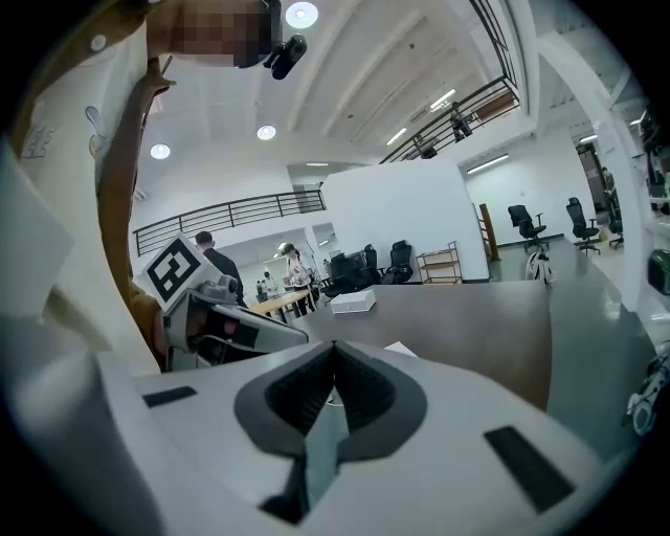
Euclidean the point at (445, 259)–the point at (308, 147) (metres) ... 6.03
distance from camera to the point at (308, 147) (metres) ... 5.21
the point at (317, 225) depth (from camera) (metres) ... 5.22
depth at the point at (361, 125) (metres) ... 5.10
